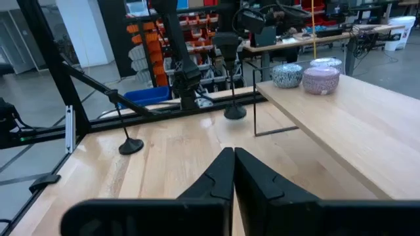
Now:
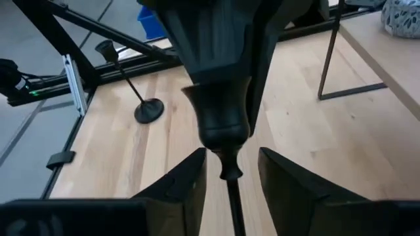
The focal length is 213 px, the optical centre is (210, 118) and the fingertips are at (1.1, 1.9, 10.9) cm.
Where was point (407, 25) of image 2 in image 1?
[281, 80]
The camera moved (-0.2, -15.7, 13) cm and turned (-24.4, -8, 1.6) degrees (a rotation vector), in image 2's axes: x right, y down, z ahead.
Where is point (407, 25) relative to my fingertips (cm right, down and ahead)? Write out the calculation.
Match in image 1: (281, 80)
Lens distortion: small
Corrected for the turn = (281, 80) rotated by (24.4, 8, -1.6) degrees = (332, -39)
Disparity in x = 332 - 407 = -75 px
Pixels from centre = 332 - 210 = 122 px
Depth = (focal length * move right - pixels from centre * move ahead) / disparity = (213 * (-0.2) - 122 * 13) / (-75) = (-42.6 - 1586) / (-75) = -1628.6 / (-75) = 21.7 cm
Right of the camera ~ 20.3 cm
Down from the camera ~ -9.6 cm
Offset = (right, down, depth) - fingertips = (20.3, -9.6, 21.7) - (1.1, 1.9, 10.9) = (19.2, -11.5, 10.8) cm
Between the fingers? no
